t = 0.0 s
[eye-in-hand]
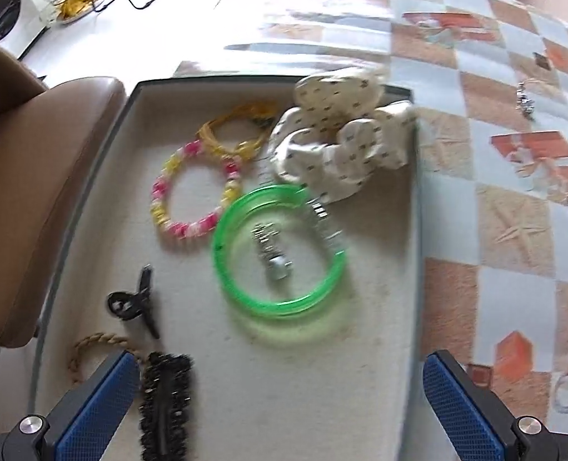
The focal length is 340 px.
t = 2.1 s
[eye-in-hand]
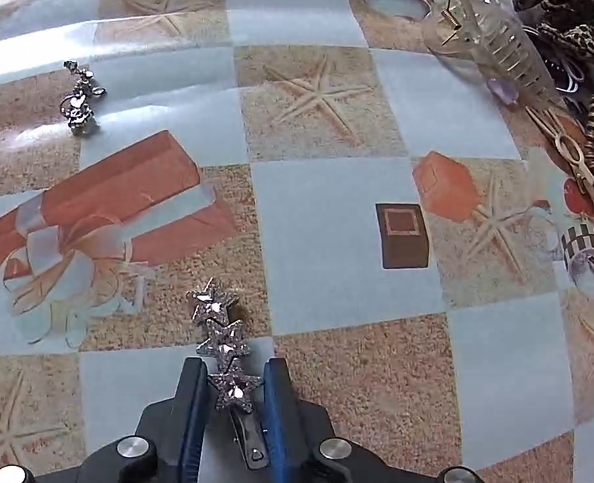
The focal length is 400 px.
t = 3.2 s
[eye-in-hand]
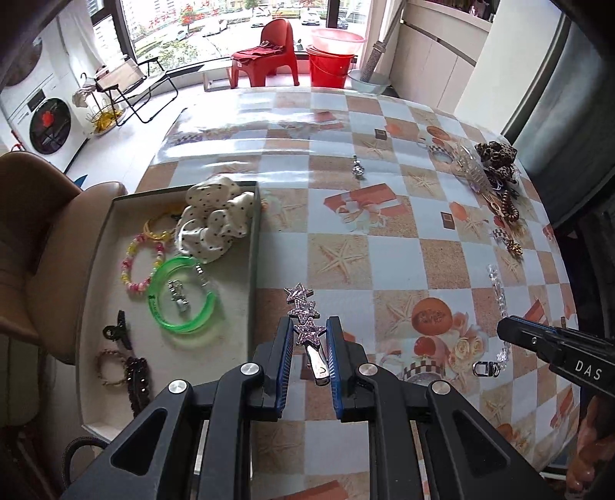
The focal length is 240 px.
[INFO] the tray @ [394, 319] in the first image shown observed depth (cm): 18.6
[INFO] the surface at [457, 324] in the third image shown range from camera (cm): 22.4
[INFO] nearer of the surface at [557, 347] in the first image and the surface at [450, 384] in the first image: surface at [450, 384] in the first image
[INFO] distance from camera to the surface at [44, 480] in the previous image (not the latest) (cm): 6.1
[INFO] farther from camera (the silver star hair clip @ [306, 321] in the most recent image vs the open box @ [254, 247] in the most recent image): open box
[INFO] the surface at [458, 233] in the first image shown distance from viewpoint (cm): 20.6
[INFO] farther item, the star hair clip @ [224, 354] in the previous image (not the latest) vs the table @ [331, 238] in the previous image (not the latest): table
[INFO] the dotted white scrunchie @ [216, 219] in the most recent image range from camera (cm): 21.5
